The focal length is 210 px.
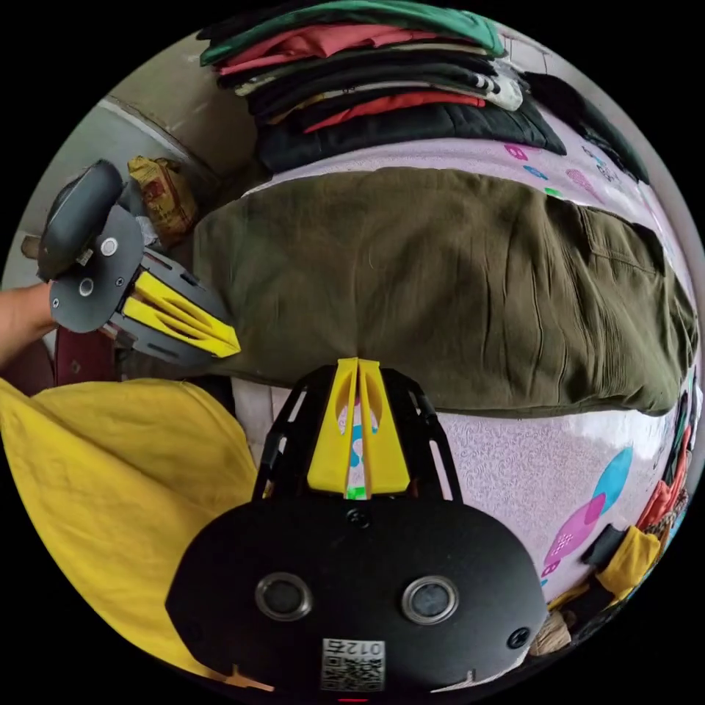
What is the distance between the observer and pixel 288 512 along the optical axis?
0.04 meters

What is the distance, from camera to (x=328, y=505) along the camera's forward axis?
0.05 metres

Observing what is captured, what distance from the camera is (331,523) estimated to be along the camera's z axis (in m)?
0.04

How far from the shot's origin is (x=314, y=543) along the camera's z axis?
0.123ft

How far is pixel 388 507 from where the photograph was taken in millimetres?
47

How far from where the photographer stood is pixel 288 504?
46 millimetres

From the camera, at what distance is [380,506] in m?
0.05

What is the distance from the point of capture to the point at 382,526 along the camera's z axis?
4.2 centimetres
